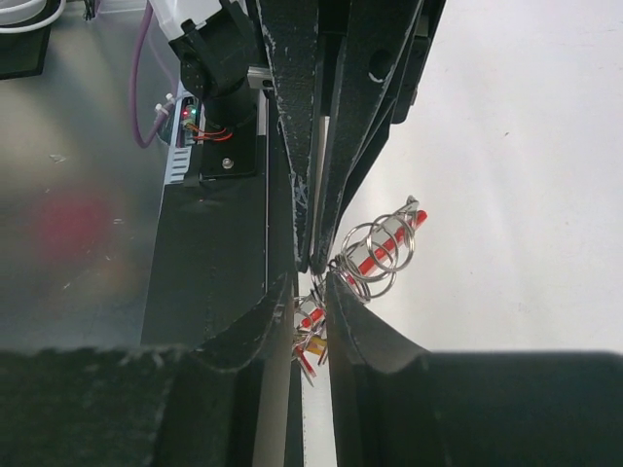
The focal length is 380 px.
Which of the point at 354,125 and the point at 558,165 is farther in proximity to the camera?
the point at 558,165

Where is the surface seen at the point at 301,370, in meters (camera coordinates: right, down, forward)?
(-0.011, 0.129, 0.372)

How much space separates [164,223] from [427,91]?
0.388 meters

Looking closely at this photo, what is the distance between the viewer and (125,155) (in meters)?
0.497

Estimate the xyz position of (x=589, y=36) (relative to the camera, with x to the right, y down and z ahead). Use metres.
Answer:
(0.409, -0.299, 0.557)

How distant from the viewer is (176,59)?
22.62 inches

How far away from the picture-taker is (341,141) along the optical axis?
0.440ft

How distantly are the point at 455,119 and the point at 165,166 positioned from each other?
1.252 ft

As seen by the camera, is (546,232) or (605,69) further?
(605,69)

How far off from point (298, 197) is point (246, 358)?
0.083 m

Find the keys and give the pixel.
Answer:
(311, 342)

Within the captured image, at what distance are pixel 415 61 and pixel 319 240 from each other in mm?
84

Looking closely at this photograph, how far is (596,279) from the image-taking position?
1.298ft

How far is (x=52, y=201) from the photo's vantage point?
468mm

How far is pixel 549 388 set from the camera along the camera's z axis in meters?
0.032

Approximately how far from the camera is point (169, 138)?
0.509 m

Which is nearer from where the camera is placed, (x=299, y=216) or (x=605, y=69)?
(x=299, y=216)

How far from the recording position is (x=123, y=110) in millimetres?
532
